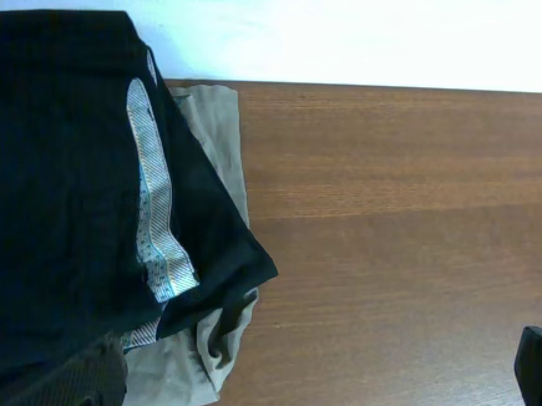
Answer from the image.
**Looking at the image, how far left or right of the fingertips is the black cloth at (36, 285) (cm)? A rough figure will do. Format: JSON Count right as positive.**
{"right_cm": -20}

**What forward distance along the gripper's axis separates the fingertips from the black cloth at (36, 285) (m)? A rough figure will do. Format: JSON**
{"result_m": 0.15}

